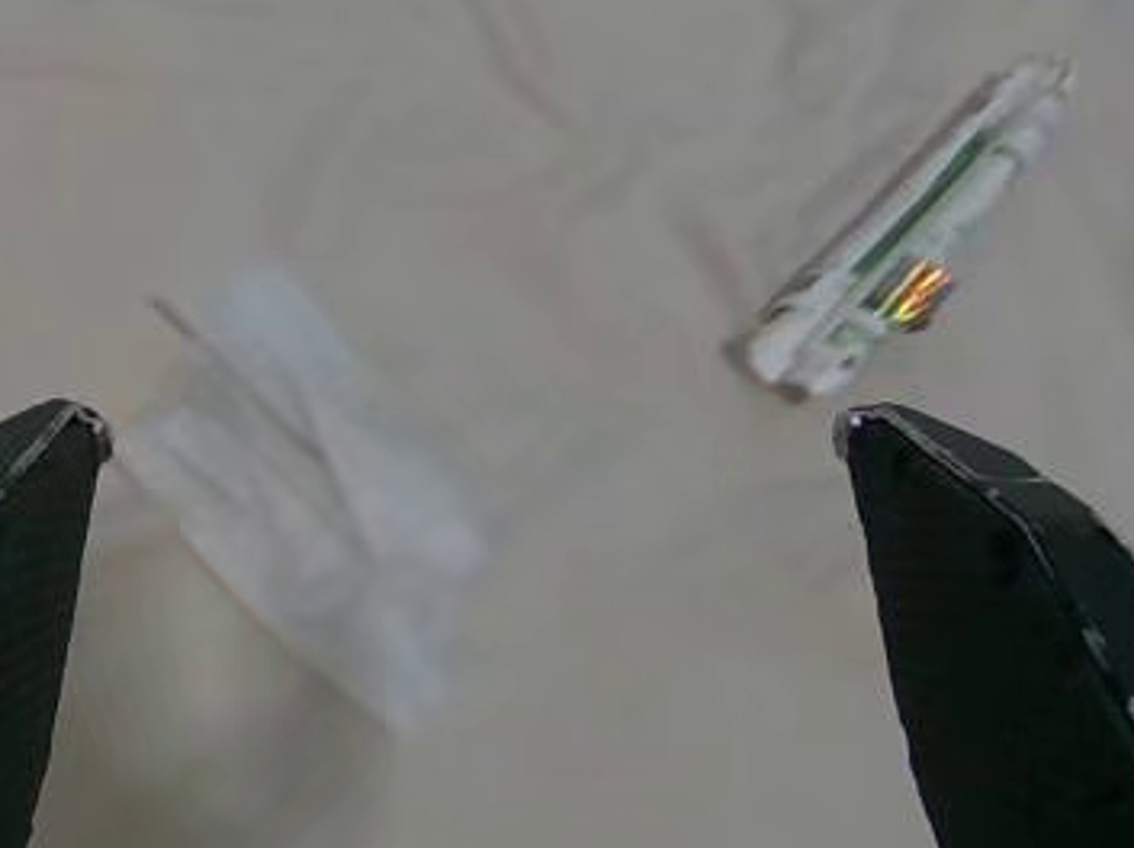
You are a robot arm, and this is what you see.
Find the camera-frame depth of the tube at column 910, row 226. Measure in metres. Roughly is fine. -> Maybe 0.38 m.
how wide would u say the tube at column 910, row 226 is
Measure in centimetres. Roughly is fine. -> Somewhere near 3 cm.
